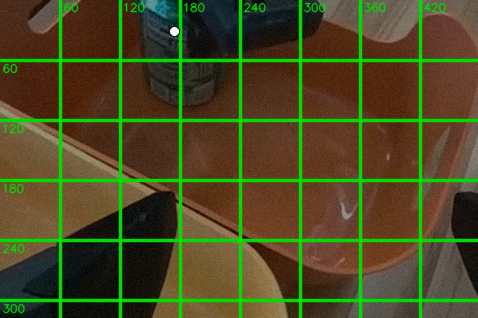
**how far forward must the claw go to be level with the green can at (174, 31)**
7.4in

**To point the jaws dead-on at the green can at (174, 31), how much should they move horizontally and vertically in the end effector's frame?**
left 3.1in; up 0.9in

